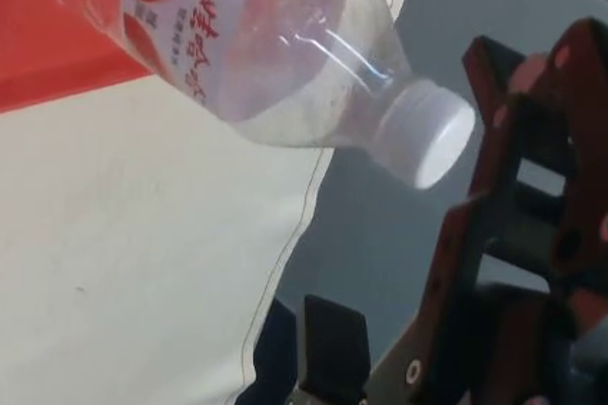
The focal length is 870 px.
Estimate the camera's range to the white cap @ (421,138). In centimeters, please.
Somewhere near 27.2 centimeters.
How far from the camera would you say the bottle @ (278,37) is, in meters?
I'd say 0.277 meters.
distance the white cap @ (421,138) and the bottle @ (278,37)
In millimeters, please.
56 millimeters
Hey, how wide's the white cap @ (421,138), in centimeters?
It's about 2.9 centimeters across.
